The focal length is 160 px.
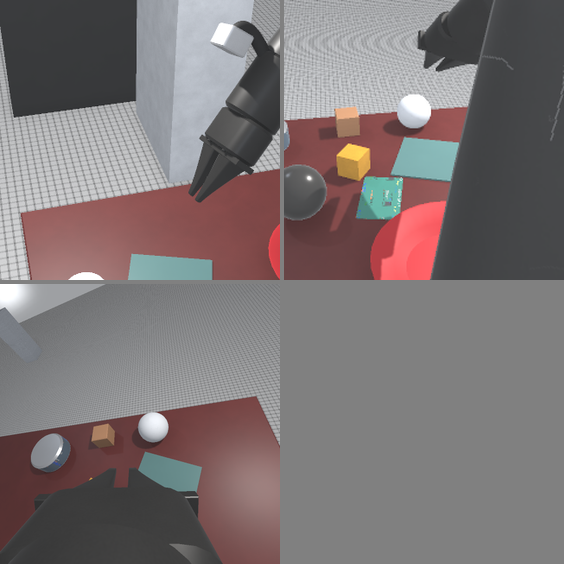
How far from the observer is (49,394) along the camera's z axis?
76.29 inches

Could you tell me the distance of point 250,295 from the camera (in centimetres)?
175.9

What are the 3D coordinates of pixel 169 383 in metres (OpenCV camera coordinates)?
(0.252, -0.346, 1.437)

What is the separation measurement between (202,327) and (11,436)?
191.1cm

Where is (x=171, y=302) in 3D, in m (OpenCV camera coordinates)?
(0.411, -1.616, 2.209)

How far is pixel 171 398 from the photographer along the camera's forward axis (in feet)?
4.416

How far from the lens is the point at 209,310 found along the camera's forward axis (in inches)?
72.31

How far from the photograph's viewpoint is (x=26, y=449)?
0.420 meters

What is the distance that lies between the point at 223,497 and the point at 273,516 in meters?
0.057

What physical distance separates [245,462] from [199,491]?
0.083 meters

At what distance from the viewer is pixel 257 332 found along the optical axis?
4.780ft

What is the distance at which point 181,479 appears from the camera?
0.272 meters

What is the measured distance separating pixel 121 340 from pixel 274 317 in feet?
5.002

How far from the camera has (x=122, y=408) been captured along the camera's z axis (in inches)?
57.05

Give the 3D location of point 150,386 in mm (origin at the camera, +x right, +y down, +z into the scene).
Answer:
(85, -341, 1493)

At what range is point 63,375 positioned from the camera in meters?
2.059

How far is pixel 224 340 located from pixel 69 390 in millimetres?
1648
